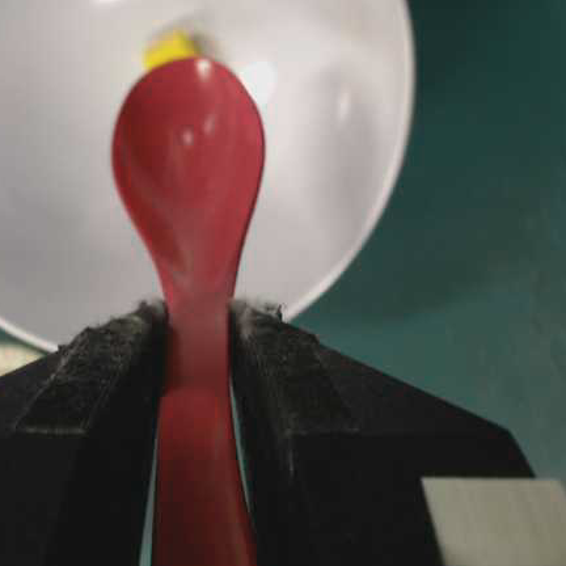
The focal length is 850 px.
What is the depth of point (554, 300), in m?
0.27
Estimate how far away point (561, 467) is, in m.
0.29
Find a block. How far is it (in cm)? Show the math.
Pixel: (168, 47)
Opposite edges: (144, 55), (196, 41)
Size in pixels = sqrt((196 - 144)**2 + (55 - 41)**2) = 54 px
Actual size ~ 1.7 cm
Distance from the camera = focal length * actual size / size in pixels = 850 * 1.7 / 54 = 26.8 cm
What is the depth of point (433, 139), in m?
0.27
